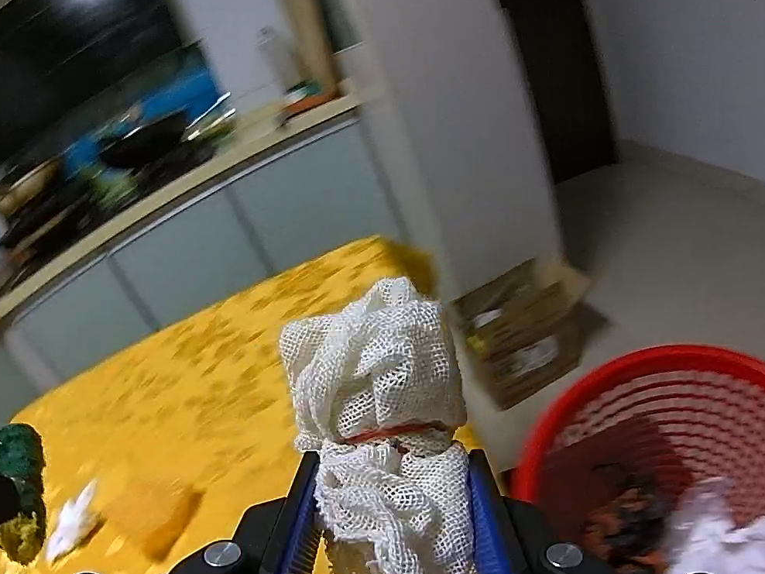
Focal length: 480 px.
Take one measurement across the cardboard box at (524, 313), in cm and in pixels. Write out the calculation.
Real size ≈ 30.3 cm
Endpoints: (503, 274), (558, 377)
Apparent size = √((558 − 503)² + (377 − 274)²) = 117 px
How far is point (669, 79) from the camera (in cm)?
158.0
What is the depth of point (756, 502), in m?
0.261
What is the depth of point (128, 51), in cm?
115.5
